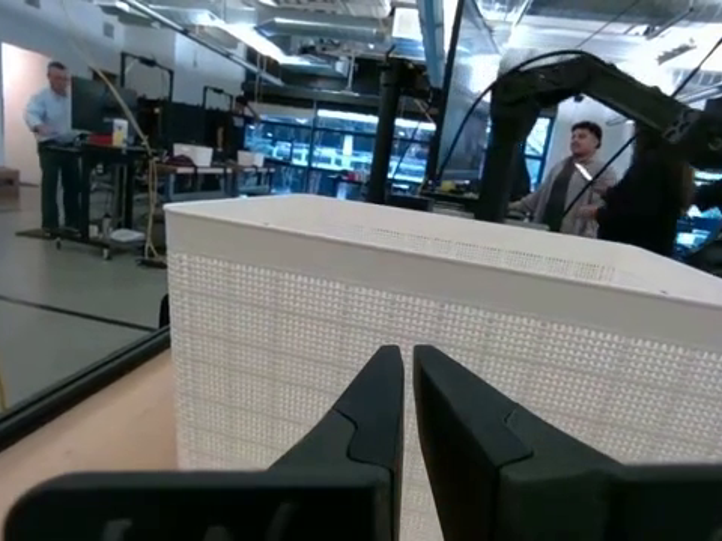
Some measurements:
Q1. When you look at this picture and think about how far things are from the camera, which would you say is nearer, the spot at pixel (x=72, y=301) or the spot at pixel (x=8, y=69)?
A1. spot at pixel (x=72, y=301)

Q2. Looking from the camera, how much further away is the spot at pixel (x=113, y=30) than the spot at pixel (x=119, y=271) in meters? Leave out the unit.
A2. 1.27

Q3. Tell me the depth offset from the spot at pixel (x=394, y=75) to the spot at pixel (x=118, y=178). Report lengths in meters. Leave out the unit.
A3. 2.78

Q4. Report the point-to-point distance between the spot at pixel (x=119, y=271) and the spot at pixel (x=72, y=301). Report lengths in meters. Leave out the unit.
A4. 0.81

